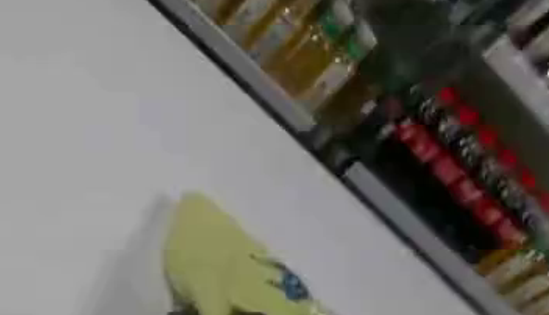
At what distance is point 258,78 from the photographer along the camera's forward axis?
1.067 m

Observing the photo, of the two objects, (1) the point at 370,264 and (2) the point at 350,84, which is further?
(2) the point at 350,84

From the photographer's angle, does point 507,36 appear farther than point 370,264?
Yes

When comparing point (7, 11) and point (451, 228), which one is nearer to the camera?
point (7, 11)

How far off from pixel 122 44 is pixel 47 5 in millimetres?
69

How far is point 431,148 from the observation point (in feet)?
3.838

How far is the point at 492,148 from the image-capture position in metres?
1.197

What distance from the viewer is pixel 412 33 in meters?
1.068

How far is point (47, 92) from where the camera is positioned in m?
0.279

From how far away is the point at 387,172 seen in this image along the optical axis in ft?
3.920

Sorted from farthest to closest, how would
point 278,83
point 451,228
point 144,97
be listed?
point 451,228, point 278,83, point 144,97

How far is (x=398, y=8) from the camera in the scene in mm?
1203

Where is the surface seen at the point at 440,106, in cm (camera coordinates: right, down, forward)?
(33.5, -10.2, 114.8)

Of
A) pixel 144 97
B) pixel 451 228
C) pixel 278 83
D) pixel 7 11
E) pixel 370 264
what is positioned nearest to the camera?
pixel 7 11

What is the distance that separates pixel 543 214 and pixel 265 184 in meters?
1.008

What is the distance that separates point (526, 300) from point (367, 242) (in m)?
0.944

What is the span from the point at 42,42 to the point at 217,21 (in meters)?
0.769

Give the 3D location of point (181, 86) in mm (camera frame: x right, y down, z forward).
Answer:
(-80, -60, 438)

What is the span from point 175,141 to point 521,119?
4.133ft

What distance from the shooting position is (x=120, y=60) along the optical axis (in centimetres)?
38.0

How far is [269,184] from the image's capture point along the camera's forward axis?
0.438m

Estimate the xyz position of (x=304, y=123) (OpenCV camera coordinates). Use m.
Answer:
(0.057, -0.068, 1.100)

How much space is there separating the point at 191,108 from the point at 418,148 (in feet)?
2.726
